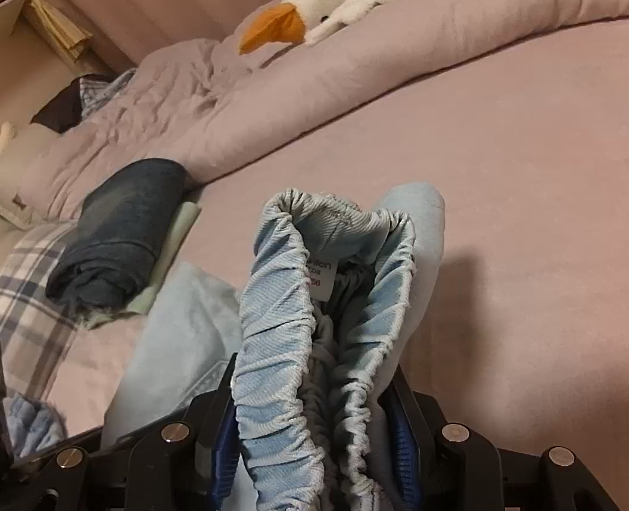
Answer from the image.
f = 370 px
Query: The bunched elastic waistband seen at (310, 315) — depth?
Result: I'd say 8 centimeters.
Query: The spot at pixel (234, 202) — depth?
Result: I'd say 45 centimeters.
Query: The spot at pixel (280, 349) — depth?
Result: I'd say 8 centimeters.
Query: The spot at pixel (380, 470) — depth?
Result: I'd say 8 centimeters.
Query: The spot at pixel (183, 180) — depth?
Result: I'd say 53 centimeters.
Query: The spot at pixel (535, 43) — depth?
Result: I'd say 28 centimeters.
